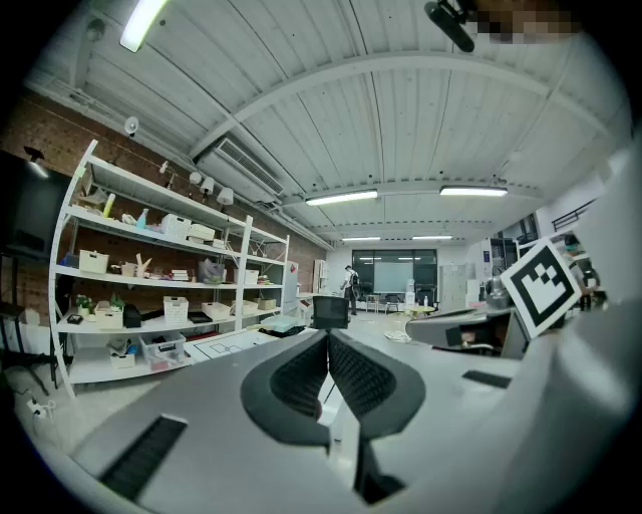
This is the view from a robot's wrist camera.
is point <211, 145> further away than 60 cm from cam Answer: yes
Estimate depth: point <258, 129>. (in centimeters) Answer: 149 cm
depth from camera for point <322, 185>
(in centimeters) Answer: 270 cm
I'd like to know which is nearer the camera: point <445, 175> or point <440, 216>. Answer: point <445, 175>
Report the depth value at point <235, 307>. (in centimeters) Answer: 185 cm
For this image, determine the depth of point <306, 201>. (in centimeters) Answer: 255 cm
